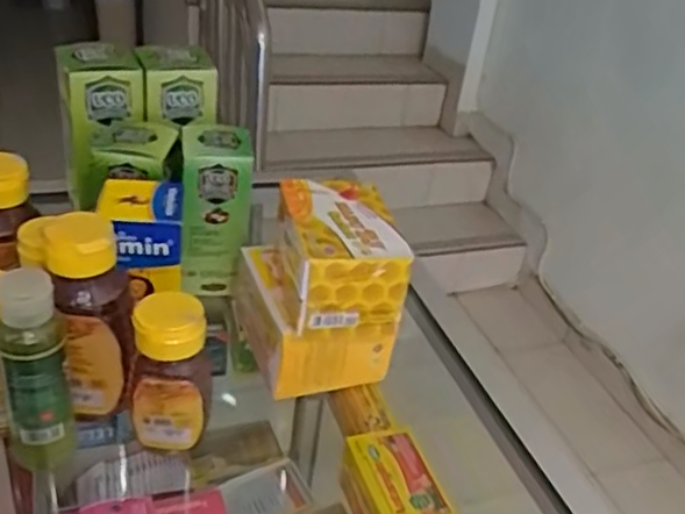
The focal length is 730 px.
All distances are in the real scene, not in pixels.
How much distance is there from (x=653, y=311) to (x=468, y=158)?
79.9cm

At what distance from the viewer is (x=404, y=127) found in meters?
2.528

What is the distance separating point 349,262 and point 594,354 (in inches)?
69.91

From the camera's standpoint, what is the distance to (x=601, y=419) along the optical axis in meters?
1.970

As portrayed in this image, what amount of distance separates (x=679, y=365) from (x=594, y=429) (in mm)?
290

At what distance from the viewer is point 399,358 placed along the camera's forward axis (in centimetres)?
77.8

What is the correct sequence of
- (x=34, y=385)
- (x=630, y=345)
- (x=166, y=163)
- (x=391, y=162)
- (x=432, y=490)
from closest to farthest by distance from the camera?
(x=34, y=385)
(x=166, y=163)
(x=432, y=490)
(x=630, y=345)
(x=391, y=162)

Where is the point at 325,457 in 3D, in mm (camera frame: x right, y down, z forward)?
(-24, 278, 1012)

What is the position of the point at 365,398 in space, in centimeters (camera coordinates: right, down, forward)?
(2.4, 14.8, 76.4)

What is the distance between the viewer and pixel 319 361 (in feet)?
1.613

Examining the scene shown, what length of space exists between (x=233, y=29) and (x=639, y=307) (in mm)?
1338

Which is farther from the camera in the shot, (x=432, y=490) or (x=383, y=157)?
(x=383, y=157)

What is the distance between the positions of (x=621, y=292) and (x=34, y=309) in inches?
74.24

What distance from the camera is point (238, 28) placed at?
1995 mm

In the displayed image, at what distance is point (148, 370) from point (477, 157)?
2203 millimetres

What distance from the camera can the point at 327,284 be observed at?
0.447 meters

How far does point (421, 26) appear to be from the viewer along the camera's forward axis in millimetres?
2769

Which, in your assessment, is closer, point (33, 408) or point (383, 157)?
point (33, 408)

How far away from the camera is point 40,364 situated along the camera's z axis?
38.9 centimetres

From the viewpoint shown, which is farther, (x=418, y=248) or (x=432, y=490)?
(x=418, y=248)

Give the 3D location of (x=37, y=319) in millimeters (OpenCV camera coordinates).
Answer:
(-161, 33, 384)

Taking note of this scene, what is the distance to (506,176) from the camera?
2.569 meters

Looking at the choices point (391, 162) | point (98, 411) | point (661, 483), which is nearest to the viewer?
point (98, 411)
